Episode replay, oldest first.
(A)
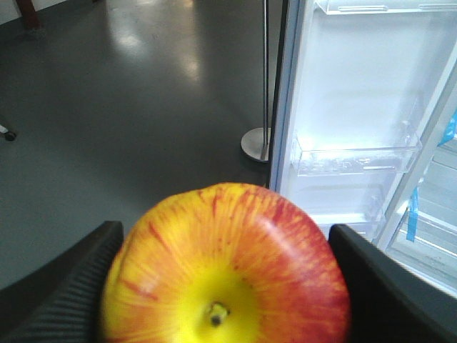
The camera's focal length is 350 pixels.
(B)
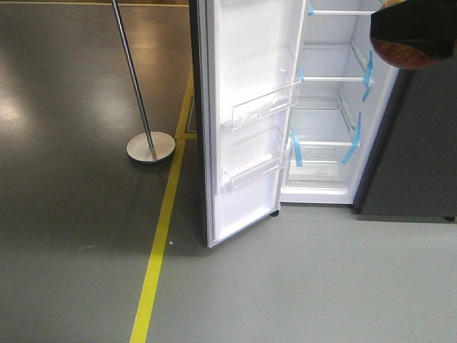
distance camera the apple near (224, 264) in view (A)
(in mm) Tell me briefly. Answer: It's 86 mm away.
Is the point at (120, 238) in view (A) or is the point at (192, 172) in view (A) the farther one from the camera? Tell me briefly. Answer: I'd go with the point at (192, 172) in view (A).
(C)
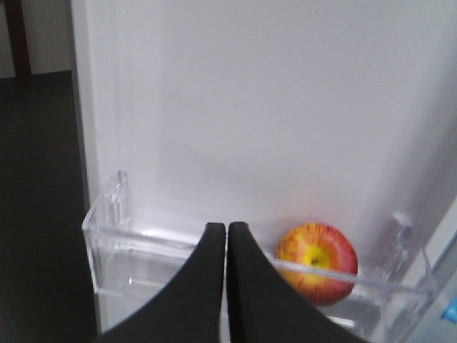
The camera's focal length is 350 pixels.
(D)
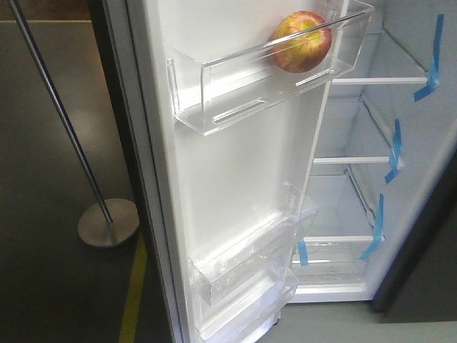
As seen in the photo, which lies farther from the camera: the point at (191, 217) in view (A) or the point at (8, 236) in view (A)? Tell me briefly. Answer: The farther one is the point at (8, 236) in view (A).
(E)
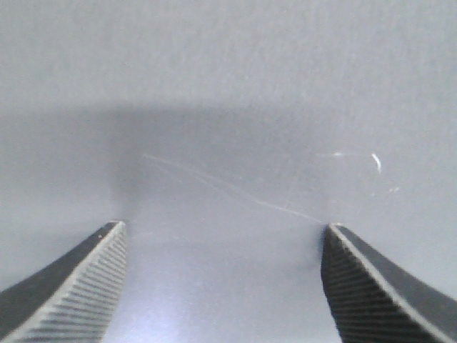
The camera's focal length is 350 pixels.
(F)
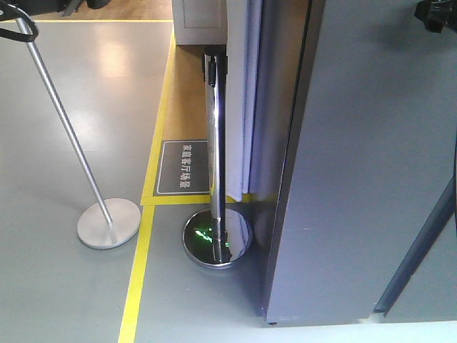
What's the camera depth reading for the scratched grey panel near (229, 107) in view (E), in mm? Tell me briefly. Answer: I'd say 108 mm.
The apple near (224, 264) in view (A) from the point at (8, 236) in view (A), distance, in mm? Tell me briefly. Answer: It comes to 1782 mm.
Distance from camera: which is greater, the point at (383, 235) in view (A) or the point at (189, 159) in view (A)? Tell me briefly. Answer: The point at (189, 159) in view (A) is further.
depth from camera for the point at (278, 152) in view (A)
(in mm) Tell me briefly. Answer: About 886 mm.
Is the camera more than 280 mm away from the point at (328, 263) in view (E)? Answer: no
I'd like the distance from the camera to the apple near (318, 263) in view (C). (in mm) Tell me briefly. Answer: Estimated at 316 mm.
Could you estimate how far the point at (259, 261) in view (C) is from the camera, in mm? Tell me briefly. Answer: Estimated at 91 mm.
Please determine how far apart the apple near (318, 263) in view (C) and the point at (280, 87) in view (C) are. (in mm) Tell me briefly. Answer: Around 159 mm, point to point.
